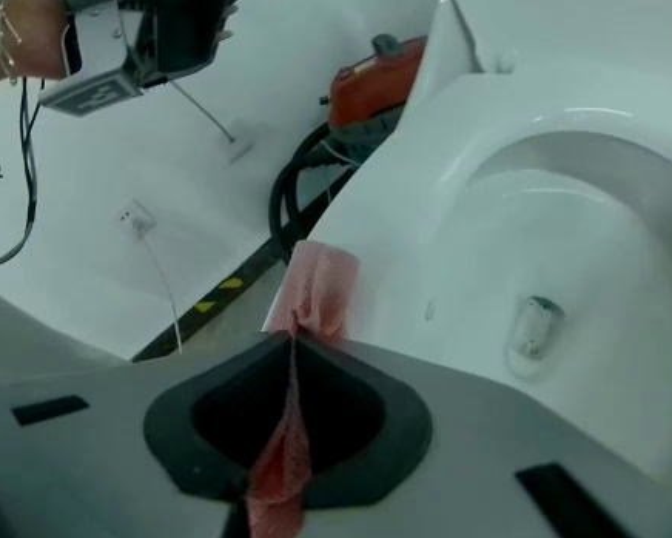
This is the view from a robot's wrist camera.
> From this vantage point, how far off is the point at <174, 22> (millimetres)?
77 millimetres
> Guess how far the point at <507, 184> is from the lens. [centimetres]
22.4 centimetres
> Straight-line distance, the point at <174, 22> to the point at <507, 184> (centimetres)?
34.1 centimetres
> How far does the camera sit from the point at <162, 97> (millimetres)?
351 millimetres
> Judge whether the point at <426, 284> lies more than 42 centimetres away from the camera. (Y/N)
N
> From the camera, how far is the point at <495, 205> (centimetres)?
23.5 centimetres
